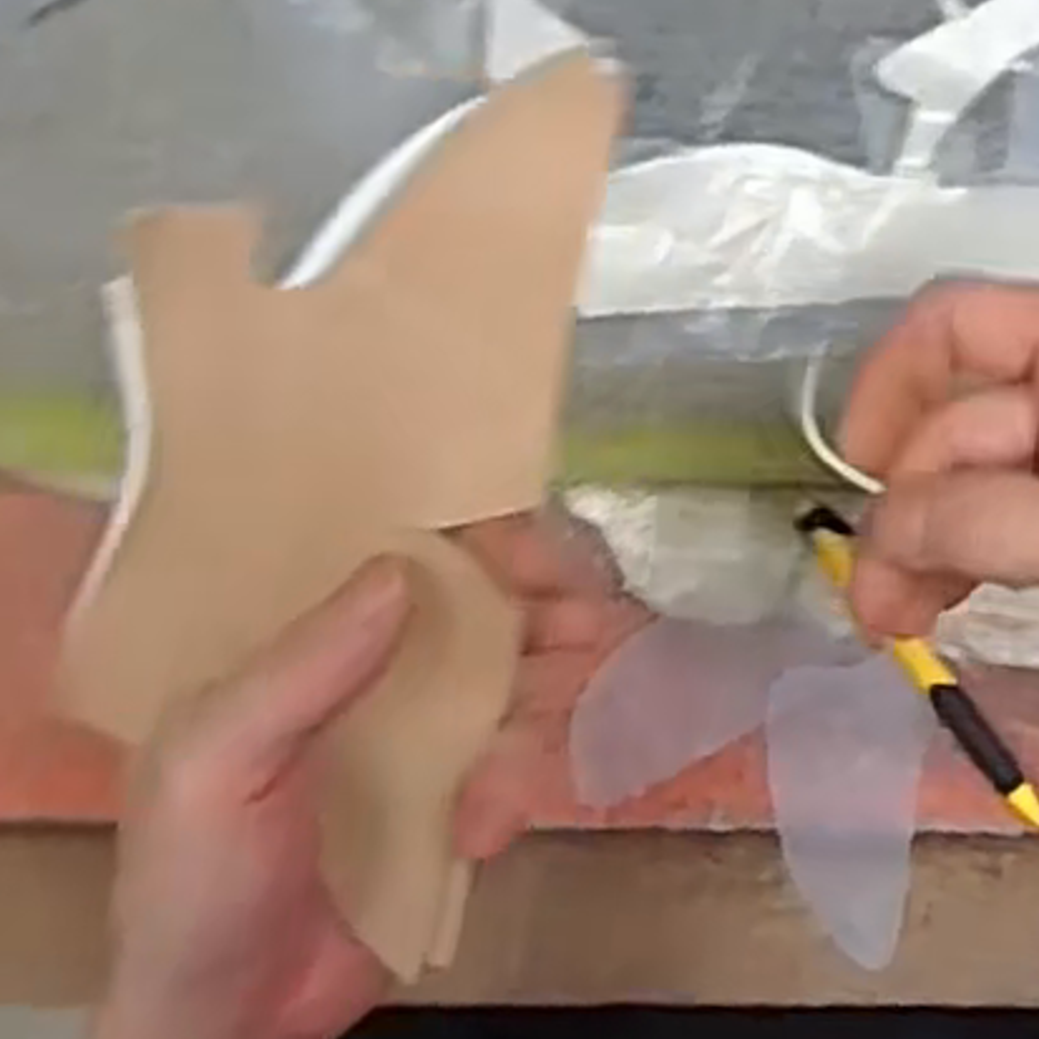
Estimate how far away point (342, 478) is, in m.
0.37
